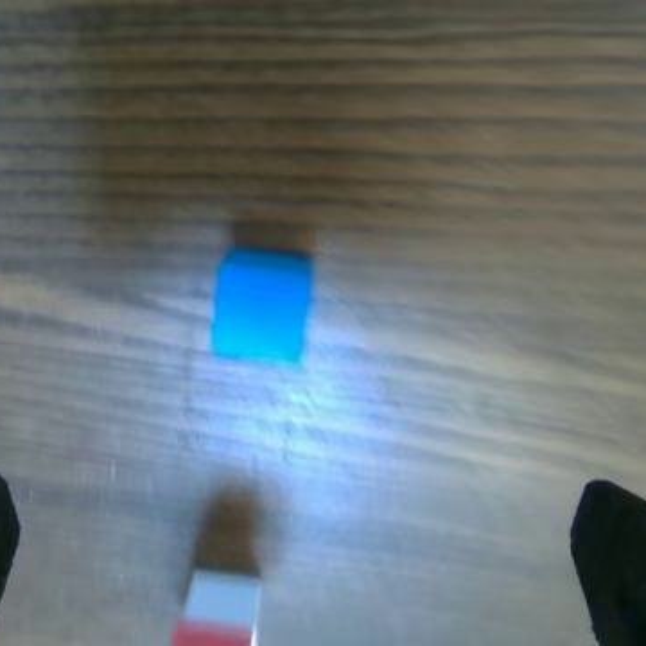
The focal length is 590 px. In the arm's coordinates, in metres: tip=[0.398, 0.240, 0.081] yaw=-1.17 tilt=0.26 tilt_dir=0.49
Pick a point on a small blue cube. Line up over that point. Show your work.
Small blue cube: pixel (262, 307)
Where the gripper would land: (301, 356)
Offset right in the image ≈ -0.010 m
Offset up in the image ≈ 0.022 m
Image right, in the arm's axes = (cos(yaw), sin(yaw)) = (cos(-1.17), sin(-1.17)) = (0.390, -0.921)
Image up, in the arm's axes = (-sin(yaw), cos(yaw)) = (0.921, 0.390)
Move = offset right × image right + offset up × image up = -0.010 × (0.390, -0.921) + 0.022 × (0.921, 0.390) = (0.016, 0.018) m
New position = tip + move = (0.398, 0.240) + (0.016, 0.018) = (0.414, 0.258) m
Length of the move = √(0.016² + 0.018²) = 0.024 m
Lined up before the move (within 0.02 m)? 0.024 ≥ 0.02, so no
